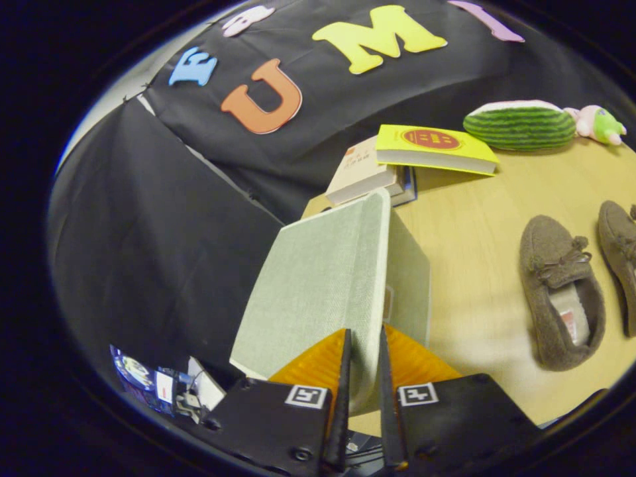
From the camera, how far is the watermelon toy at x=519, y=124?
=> 220mm
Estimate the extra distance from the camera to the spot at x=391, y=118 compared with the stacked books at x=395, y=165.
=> 125mm
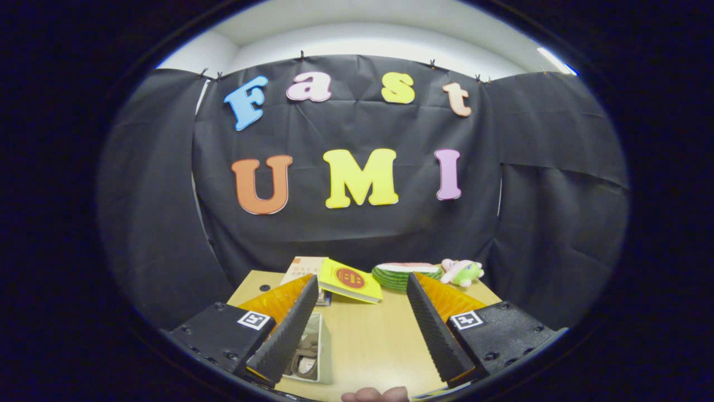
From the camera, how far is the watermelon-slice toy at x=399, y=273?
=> 636mm
